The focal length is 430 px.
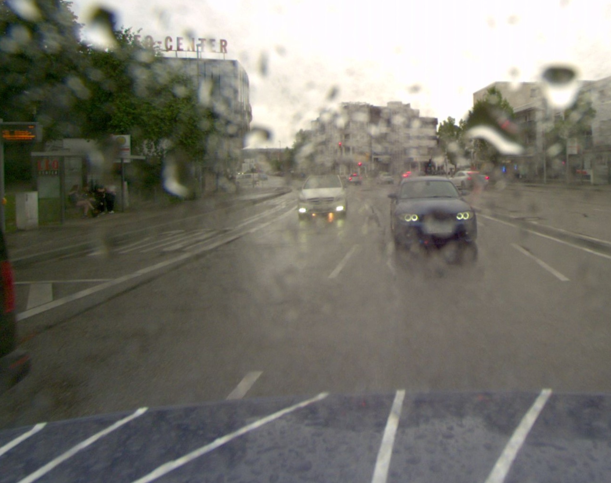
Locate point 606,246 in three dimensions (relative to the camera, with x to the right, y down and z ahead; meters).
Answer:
(5.89, 0.17, 7.52)

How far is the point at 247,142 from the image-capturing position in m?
46.3

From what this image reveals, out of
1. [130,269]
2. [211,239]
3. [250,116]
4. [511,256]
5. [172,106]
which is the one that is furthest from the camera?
[250,116]

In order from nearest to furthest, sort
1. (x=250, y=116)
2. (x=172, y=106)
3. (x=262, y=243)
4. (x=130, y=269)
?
(x=130, y=269) < (x=262, y=243) < (x=172, y=106) < (x=250, y=116)

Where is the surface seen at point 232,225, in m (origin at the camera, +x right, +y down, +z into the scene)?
(-2.31, -0.64, 16.06)

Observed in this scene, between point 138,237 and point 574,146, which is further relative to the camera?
point 574,146

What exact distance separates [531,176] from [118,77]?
4217 centimetres

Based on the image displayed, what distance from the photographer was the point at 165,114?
23933 millimetres

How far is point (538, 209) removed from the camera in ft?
47.3

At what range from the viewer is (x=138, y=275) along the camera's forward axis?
8.79 metres

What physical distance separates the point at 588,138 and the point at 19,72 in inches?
1603

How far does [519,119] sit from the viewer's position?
50781 millimetres

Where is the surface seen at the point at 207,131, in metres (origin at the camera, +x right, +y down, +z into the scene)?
(-5.33, -6.44, 26.00)

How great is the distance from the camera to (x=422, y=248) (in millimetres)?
8283

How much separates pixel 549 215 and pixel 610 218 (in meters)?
1.82

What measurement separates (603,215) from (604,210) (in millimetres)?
1907

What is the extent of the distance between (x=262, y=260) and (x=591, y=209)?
38.2ft

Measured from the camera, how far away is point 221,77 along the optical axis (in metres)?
39.2

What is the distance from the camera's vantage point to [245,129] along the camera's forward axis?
139ft

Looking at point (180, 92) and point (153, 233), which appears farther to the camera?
point (180, 92)

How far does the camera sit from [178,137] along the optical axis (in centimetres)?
2826

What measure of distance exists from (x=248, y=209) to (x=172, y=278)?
49.3 feet

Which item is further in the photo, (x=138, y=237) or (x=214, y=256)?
(x=138, y=237)
